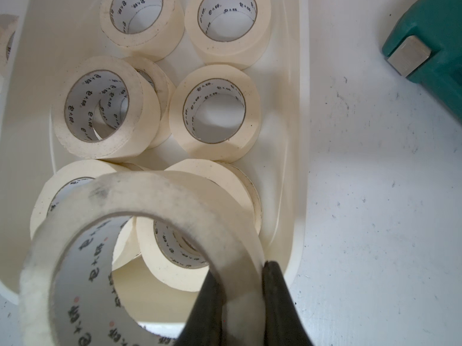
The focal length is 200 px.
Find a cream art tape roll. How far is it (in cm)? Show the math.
Location: (228, 18)
Edges: (186, 30), (270, 30)
Size in pixels = 270 - 186 = 84 px
Physical size: about 11.6 cm
Depth = focal length * physical size / size in pixels = 200 * 11.6 / 84 = 27.6 cm
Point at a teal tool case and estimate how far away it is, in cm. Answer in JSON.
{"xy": [451, 45], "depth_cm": 22.0}
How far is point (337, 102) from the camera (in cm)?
27.5
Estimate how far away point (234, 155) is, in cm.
24.7
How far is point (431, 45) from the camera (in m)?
0.223
